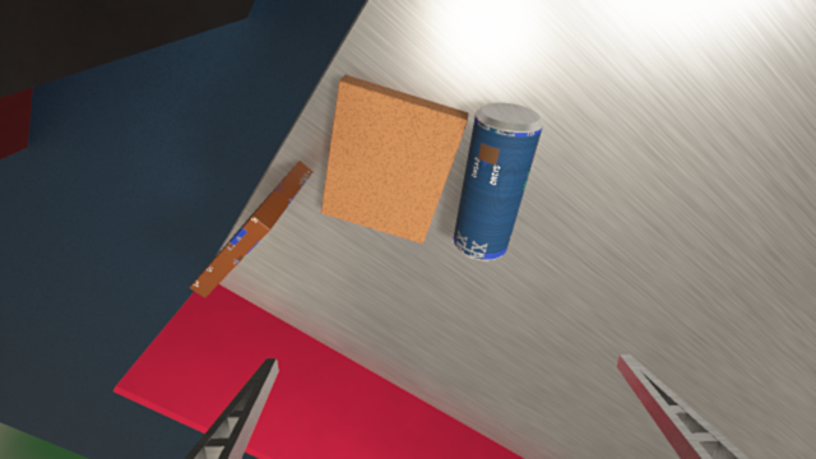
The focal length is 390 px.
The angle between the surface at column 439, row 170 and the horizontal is 0°.
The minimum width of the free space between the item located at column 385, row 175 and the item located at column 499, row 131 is 0.6 cm.
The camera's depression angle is 53°.
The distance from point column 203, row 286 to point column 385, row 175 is 20.3 cm.
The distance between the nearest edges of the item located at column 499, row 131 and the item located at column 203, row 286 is 14.9 cm.
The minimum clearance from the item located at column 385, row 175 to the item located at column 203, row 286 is 1.8 cm.
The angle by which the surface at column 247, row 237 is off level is 0°.
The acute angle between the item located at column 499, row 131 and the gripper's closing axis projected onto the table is 85°.
